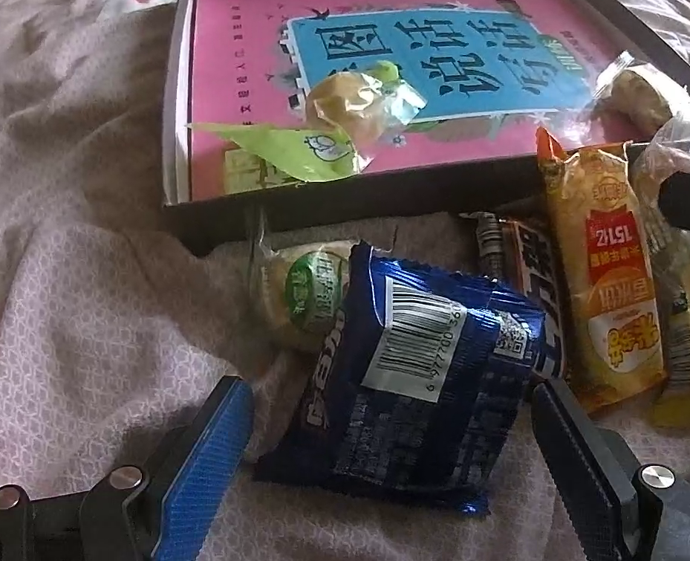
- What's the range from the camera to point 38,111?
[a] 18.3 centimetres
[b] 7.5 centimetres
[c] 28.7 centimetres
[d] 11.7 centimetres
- [a] 18.3 centimetres
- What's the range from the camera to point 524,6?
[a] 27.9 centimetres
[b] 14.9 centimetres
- [a] 27.9 centimetres
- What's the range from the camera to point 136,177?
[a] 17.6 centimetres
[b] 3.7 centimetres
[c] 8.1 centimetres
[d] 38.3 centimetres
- [a] 17.6 centimetres
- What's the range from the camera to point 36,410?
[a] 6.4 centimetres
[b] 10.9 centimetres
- [b] 10.9 centimetres
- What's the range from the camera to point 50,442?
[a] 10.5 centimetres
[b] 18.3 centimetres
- [a] 10.5 centimetres
